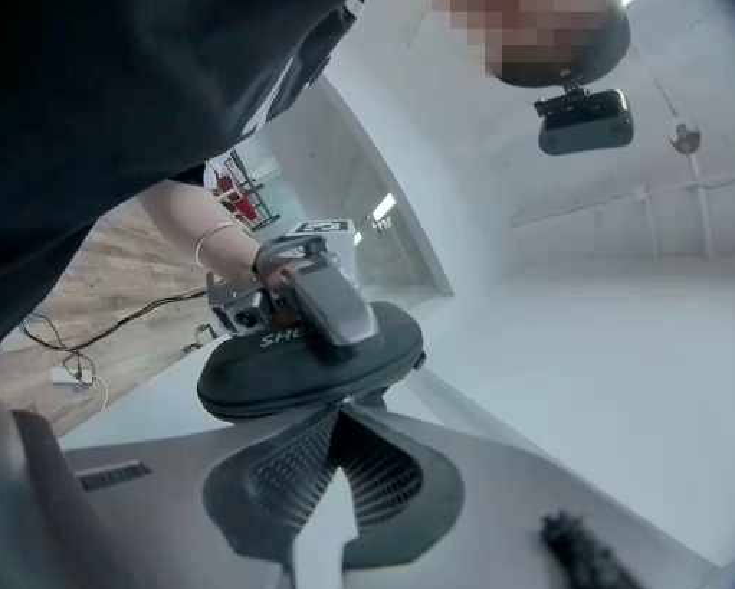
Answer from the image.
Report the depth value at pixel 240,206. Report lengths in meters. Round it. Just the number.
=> 4.37
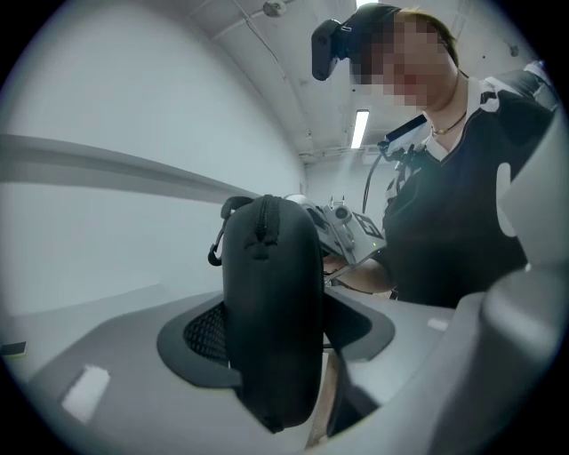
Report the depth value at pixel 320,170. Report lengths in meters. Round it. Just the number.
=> 3.62
